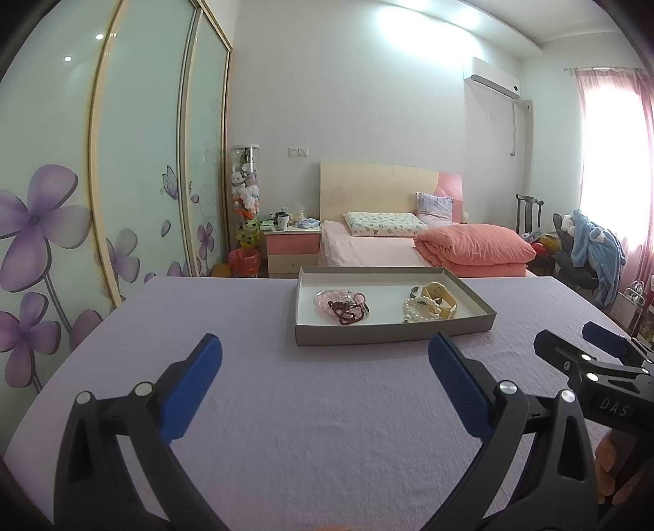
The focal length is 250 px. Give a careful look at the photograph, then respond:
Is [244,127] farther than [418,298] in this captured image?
Yes

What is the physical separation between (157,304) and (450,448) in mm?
516

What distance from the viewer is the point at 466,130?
212.9cm

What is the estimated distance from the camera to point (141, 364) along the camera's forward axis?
0.260 meters

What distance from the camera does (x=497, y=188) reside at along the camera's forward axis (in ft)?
7.846

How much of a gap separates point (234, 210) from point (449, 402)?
213.3 cm

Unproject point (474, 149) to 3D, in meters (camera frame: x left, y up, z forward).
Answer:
(-1.645, 1.308, 2.211)

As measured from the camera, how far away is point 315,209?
2.303 metres

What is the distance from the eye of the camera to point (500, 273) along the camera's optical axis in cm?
124.6

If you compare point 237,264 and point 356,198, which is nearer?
point 237,264

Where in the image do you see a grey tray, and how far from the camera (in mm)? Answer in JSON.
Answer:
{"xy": [393, 333], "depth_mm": 332}

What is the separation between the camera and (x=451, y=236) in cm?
130.9

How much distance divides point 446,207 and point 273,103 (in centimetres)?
191.7

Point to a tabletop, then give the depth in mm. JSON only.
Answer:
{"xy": [327, 408], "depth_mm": 237}

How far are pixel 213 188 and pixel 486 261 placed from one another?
2037 millimetres

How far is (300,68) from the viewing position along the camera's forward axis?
1791mm

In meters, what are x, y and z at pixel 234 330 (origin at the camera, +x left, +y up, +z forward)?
(0.141, -0.098, 0.359)

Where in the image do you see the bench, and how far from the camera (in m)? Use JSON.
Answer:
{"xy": [327, 429], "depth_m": 0.212}

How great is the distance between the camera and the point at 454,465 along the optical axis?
0.157 metres

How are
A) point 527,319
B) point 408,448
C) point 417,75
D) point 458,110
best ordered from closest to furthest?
point 408,448 < point 527,319 < point 417,75 < point 458,110
